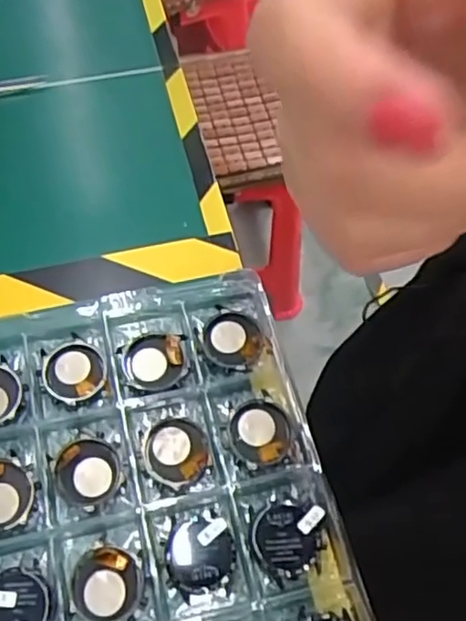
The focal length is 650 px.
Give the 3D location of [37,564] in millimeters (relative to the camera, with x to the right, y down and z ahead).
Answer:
(-123, 159, 412)

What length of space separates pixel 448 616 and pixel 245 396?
28.5 cm

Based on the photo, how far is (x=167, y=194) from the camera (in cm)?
77.7

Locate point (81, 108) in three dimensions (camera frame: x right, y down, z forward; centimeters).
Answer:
(-15.5, -20.7, 65.3)

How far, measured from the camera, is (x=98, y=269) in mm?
525

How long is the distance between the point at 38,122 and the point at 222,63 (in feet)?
1.714

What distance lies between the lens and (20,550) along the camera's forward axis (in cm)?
41.1

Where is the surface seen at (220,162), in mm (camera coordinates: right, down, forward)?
(-20, -224, 985)

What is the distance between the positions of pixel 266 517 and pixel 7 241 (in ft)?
1.559

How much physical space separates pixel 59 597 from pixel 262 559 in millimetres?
126

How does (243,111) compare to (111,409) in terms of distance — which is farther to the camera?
(243,111)

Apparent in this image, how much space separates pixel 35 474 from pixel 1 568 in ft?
0.192

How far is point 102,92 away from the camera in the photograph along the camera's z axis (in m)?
0.644

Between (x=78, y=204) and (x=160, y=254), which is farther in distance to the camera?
(x=78, y=204)

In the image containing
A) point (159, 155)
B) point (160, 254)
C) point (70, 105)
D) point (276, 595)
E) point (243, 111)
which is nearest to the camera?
point (276, 595)

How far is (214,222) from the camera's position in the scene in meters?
0.576

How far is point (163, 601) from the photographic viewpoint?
0.402m

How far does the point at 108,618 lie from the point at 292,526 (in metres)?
0.124

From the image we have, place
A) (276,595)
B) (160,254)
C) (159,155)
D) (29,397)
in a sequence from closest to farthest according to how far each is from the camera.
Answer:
1. (276,595)
2. (29,397)
3. (160,254)
4. (159,155)

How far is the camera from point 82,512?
0.422 m

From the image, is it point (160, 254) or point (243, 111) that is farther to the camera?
point (243, 111)

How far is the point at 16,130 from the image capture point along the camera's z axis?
65.2 cm

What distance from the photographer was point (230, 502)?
0.428m
